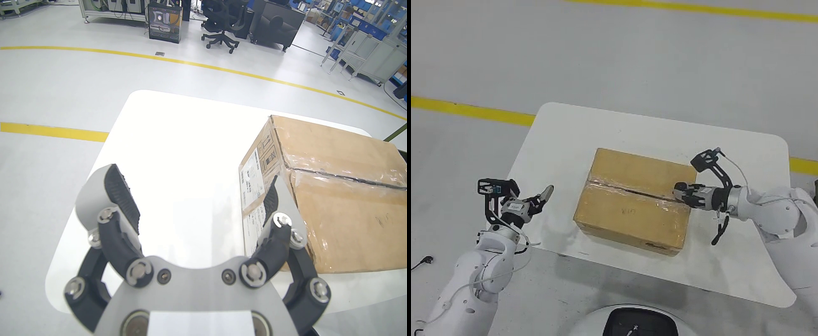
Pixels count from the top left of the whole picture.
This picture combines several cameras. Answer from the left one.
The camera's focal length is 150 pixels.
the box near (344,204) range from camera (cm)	19.0
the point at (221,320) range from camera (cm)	4.9
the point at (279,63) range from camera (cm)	258.2
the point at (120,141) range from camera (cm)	39.5
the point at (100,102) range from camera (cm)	132.8
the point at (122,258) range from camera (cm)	6.4
